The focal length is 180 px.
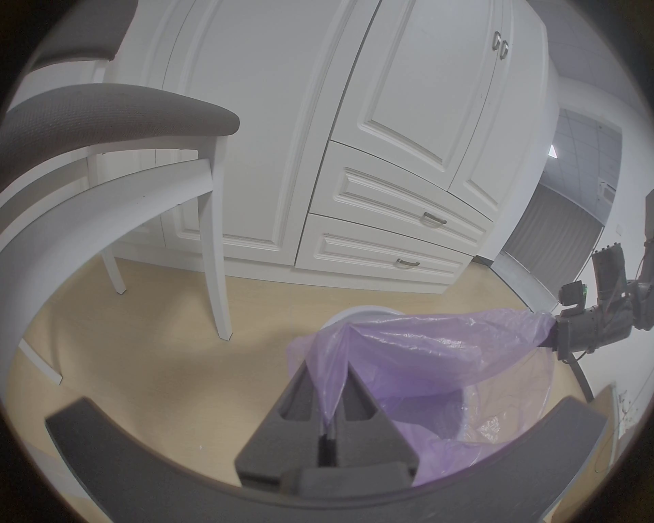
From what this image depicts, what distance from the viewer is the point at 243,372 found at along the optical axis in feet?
1.065

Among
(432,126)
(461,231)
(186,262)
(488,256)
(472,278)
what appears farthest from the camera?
(488,256)

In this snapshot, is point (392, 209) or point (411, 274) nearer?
point (392, 209)

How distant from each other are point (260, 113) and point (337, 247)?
15.55 inches

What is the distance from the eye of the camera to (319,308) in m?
0.547

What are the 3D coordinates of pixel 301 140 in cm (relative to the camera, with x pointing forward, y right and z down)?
(33.6, -5.3, -26.4)

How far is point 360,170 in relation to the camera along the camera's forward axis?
39.6 centimetres

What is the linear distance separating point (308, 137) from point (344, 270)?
40.3 centimetres

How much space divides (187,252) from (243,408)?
442 millimetres

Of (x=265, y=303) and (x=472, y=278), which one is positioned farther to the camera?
(x=472, y=278)

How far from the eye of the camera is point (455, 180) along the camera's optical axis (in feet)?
1.461

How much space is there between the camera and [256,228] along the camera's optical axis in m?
0.444

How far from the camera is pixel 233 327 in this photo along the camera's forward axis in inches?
15.91

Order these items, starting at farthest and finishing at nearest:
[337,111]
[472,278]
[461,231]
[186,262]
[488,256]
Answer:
[488,256] → [472,278] → [461,231] → [186,262] → [337,111]

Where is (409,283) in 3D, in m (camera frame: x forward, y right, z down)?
(0.708, 0.356, 0.090)

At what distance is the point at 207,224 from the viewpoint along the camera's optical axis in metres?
0.209

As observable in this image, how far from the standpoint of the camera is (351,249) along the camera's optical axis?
539 millimetres

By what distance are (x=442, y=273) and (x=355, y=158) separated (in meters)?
0.637

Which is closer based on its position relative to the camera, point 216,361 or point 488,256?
point 216,361

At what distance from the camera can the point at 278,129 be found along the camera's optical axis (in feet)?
1.021

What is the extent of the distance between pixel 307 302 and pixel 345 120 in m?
0.506

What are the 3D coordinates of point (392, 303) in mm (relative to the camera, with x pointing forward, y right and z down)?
(670, 267, 163)

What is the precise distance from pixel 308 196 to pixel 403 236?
0.330 metres
